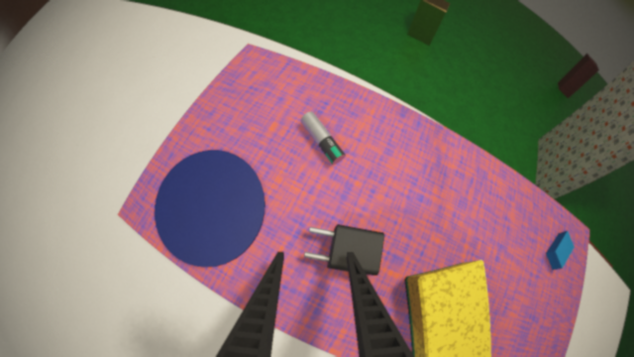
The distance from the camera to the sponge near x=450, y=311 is 15.0 cm.
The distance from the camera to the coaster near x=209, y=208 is 19.4 cm.
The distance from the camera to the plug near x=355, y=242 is 17.4 cm.
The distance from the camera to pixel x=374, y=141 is 22.8 cm.
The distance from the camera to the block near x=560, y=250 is 18.1 cm.
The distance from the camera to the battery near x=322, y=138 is 21.0 cm.
